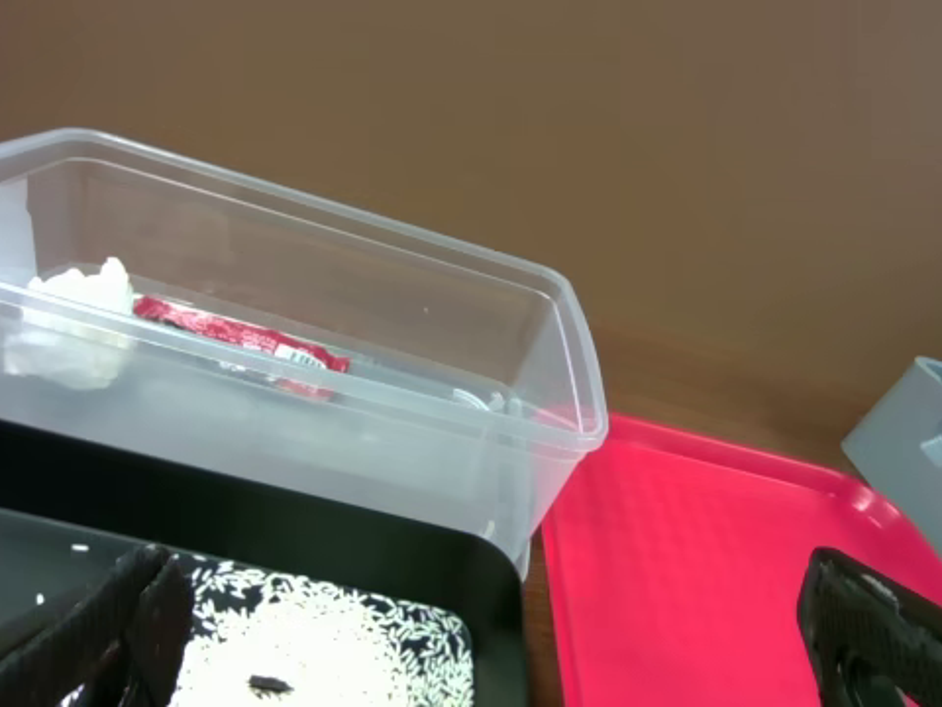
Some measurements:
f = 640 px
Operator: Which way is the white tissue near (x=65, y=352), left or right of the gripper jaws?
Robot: Pretty sure it's left.
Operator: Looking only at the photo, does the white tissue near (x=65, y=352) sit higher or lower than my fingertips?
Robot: The white tissue near (x=65, y=352) is higher in the photo.
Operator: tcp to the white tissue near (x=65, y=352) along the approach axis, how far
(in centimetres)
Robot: Estimated 14.6 cm.
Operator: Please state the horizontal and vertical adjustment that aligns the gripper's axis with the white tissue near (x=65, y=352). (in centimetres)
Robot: Move the gripper 16.4 cm to the left and 3.3 cm down.
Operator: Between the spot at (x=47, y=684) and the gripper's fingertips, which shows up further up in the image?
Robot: In the image, the gripper's fingertips appear further up.
